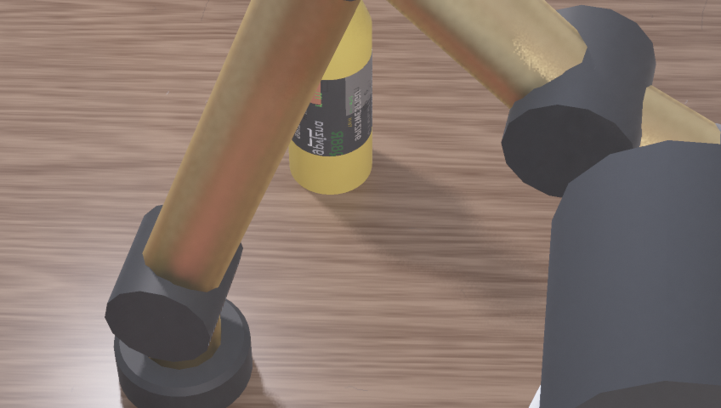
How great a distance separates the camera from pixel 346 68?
1265 mm

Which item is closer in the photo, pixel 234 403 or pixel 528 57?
pixel 528 57

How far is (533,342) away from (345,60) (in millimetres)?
226

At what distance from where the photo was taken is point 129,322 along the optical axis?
1.165 m

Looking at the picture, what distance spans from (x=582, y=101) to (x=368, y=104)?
40.6 centimetres

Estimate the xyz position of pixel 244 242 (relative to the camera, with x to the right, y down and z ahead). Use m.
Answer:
(-0.081, 0.027, 1.326)

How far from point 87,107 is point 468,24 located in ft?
1.824

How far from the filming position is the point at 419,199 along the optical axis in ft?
4.437

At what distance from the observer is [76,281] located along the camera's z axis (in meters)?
1.304

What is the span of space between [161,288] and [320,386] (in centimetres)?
15.6

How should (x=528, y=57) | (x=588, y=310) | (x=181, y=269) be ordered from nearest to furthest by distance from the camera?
(x=588, y=310) → (x=528, y=57) → (x=181, y=269)

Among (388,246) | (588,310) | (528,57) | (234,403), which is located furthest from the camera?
(388,246)

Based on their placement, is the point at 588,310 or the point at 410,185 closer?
the point at 588,310

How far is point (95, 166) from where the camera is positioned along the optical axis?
4.511ft

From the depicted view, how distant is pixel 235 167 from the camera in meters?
1.051

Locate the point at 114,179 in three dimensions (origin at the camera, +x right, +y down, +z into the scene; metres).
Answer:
(-0.177, -0.017, 1.366)

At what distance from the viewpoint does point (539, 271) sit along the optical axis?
1308 mm

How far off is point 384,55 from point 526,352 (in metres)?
0.298

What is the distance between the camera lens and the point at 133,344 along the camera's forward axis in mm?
1182

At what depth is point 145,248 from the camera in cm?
115.7

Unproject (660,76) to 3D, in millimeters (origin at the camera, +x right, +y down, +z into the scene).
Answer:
(226, -97, 1434)

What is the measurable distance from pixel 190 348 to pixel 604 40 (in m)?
0.360

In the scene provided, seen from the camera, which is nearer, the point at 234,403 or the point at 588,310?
the point at 588,310
